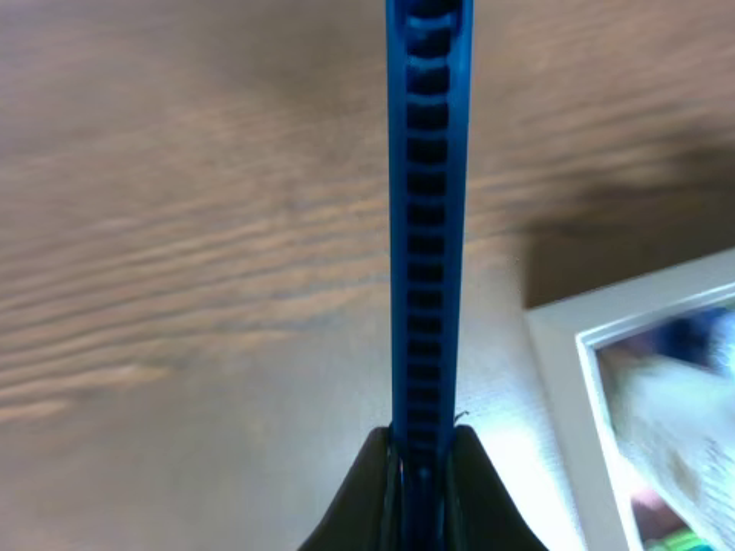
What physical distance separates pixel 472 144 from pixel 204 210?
0.16 m

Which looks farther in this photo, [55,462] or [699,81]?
[55,462]

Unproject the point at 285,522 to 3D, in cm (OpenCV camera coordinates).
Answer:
(-4.8, 14.8, 30.1)

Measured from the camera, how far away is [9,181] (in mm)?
302

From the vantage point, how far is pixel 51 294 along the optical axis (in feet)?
0.99

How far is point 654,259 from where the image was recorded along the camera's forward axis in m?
0.28

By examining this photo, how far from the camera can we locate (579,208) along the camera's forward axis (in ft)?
0.93

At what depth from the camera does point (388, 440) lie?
8.8 cm

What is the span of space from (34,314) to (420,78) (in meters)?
0.32

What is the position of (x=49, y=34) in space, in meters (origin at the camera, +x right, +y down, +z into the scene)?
(-0.179, -0.137, 0.296)

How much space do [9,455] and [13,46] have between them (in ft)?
0.77

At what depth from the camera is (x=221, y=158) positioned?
0.29 m

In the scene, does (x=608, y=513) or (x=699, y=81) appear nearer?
(x=608, y=513)

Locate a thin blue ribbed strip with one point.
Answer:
(423, 228)

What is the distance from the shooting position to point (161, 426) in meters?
0.30

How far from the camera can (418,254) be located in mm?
66

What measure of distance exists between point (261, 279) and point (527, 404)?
0.571 feet

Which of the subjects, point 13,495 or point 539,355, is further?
point 13,495
